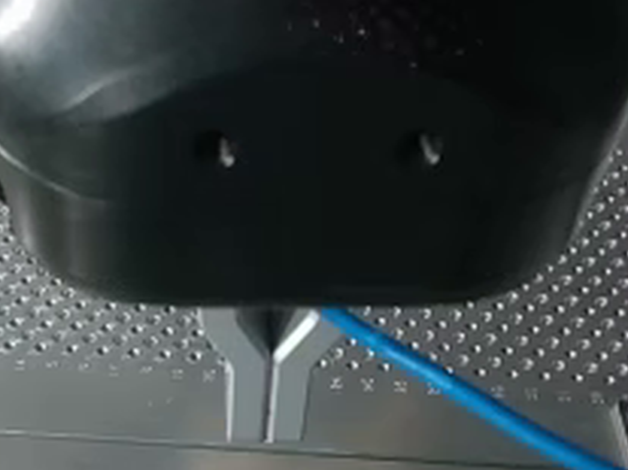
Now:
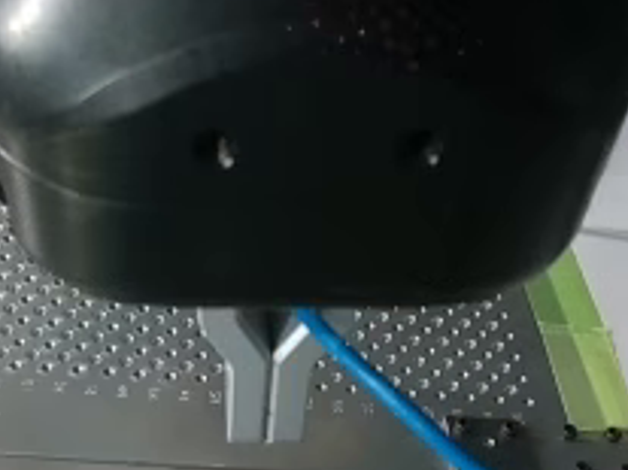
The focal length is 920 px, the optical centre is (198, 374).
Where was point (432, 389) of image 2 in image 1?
[600, 374]
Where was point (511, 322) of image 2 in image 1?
out of view
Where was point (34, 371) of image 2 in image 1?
[184, 360]
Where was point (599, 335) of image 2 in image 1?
out of view
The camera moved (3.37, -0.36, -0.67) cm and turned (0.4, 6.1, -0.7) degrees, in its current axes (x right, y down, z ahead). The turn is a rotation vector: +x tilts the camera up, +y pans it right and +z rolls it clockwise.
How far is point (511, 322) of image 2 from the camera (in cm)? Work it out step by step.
Match in image 1: out of view, so can't triangulate
Estimated depth ≈ 66.8 cm
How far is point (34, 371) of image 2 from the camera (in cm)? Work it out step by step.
Match in image 1: (184, 360)
Lens distortion: small
Corrected for the turn = (184, 360) rotated by (-0.4, -6.1, 0.7) degrees = (86, 366)
Parallax in x = 86 − 34 = 52 px
Pixels from centre = 86 − 198 = -112 px
Depth = (focal length × move right − pixels from centre × move ahead) / parallax = (920 × 3.37 − (-112) × (-0.67)) / 52 = (3100.4 − 75.04) / 52 = 3025.36 / 52 = 58.2 cm
